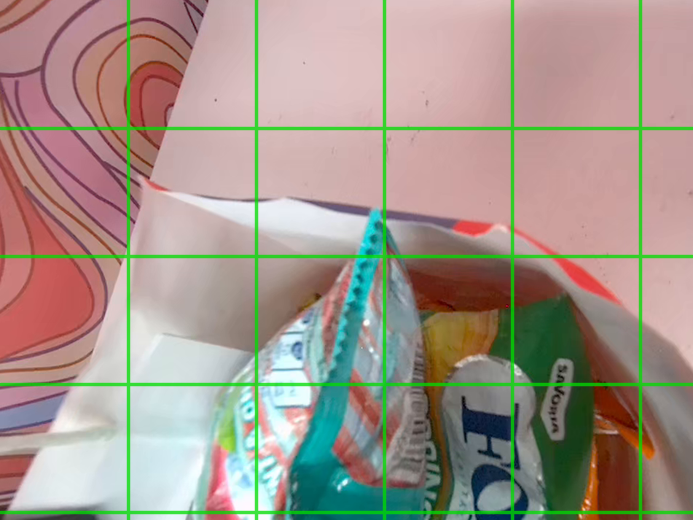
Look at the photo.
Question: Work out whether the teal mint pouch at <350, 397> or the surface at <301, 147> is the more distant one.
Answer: the surface at <301, 147>

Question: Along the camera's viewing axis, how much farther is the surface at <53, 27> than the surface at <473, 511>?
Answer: 0.446 m

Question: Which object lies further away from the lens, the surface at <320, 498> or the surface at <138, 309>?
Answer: the surface at <138, 309>

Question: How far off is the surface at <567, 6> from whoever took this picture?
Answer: 0.397 m

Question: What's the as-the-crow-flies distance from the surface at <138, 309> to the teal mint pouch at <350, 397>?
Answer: 0.082 m

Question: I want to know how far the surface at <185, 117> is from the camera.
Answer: 0.612 m

